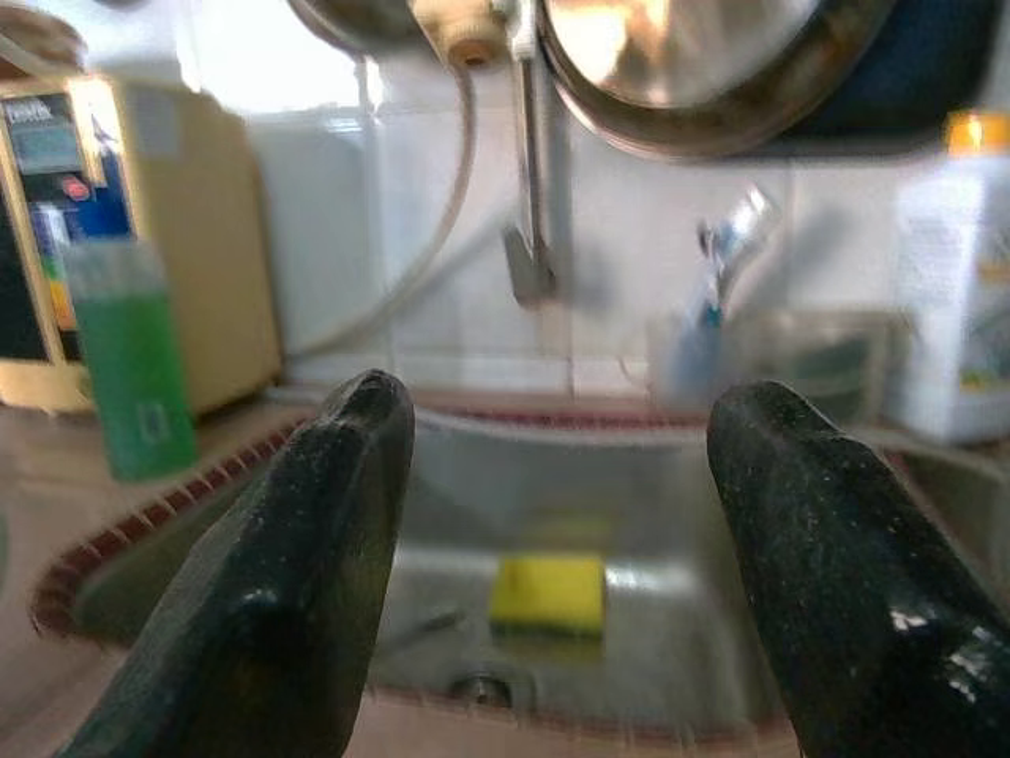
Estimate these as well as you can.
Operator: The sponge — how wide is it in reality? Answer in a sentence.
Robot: The sponge is roughly 7 centimeters across.
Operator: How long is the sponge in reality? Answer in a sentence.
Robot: The length of the sponge is about 10 centimeters.
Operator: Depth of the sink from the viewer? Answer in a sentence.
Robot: The camera depth at the sink is 56 centimeters.
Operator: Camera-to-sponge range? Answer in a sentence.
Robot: Judging by eye, the sponge is 54 centimeters from the camera.
